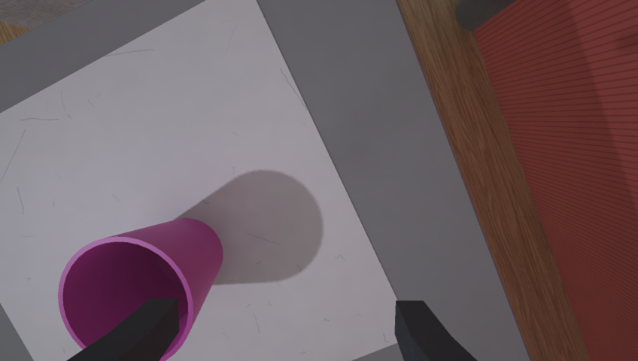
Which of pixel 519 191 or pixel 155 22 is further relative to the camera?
pixel 519 191

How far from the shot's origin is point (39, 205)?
34.2 centimetres

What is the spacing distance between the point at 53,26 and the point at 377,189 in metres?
0.283

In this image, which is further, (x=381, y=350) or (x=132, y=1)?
(x=381, y=350)

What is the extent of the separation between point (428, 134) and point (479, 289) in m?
0.129

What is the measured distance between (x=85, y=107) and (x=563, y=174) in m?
0.829

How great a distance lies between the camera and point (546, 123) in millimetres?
795

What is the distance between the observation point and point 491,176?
1026 millimetres

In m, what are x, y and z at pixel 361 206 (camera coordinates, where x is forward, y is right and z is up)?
(0.322, 0.033, -0.020)

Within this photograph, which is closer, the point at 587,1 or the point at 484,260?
the point at 484,260

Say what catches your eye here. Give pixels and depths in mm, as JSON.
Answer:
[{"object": "cup", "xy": [139, 277], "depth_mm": 313}]

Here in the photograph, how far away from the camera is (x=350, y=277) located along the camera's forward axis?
0.330 m

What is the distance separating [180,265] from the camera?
24.1cm

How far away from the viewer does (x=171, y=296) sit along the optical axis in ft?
1.048

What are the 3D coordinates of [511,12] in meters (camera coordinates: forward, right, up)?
(0.760, 0.357, 0.312)

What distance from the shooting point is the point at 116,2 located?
31.3 cm

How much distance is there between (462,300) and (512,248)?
821 mm

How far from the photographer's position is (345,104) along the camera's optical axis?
1.020 feet
